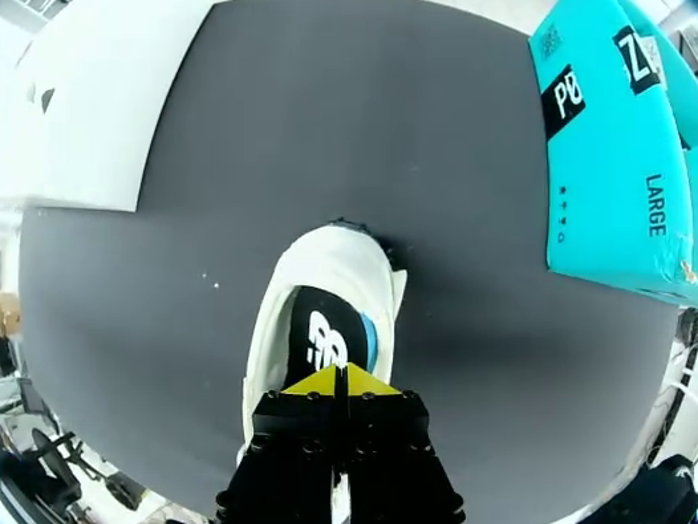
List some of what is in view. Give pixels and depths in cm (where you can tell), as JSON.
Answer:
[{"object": "white shoebox", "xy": [90, 85]}, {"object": "shoe", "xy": [316, 337], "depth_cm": 14.0}]

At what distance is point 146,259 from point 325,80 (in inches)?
9.61

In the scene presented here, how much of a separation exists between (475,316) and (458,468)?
0.169 meters

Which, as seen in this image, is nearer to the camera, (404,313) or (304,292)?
(304,292)

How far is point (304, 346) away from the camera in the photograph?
0.144 metres

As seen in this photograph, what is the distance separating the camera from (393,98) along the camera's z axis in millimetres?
218

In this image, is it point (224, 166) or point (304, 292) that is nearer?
point (304, 292)

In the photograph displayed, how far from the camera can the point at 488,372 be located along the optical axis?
0.216 meters

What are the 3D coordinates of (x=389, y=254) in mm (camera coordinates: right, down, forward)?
(32, -6, 219)

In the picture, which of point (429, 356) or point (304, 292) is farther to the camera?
point (429, 356)

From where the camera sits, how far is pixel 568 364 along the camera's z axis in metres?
0.213

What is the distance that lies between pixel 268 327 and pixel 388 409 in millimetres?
80

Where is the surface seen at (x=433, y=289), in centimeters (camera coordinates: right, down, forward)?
(6.7, 2.2, 21.8)

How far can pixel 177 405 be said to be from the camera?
0.743 feet

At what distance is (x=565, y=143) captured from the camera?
0.180 metres

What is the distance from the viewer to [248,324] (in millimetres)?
223

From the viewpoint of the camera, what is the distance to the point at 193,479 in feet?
0.745

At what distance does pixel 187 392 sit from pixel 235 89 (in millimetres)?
305
